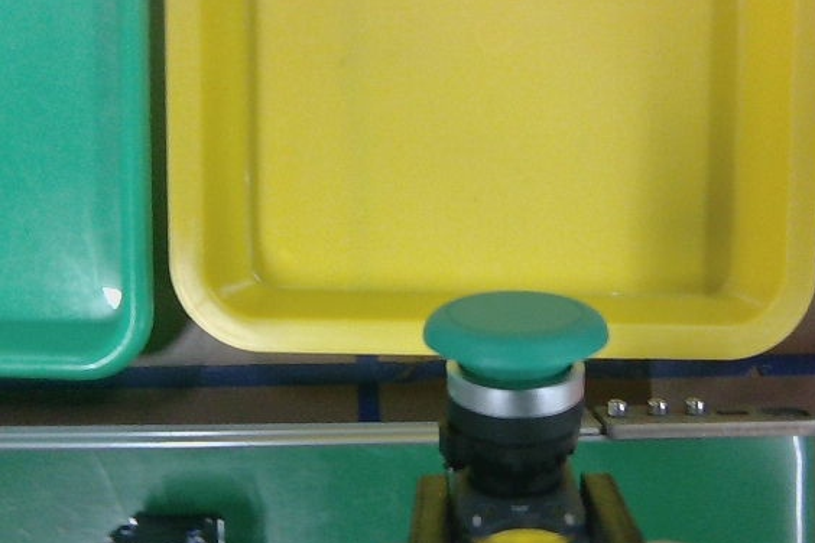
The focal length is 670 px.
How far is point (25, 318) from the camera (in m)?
0.300
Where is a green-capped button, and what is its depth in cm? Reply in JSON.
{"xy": [512, 340], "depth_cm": 13.4}
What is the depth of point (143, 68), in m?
0.274
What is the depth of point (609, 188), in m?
0.299
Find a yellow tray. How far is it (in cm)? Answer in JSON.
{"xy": [422, 116], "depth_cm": 29.6}
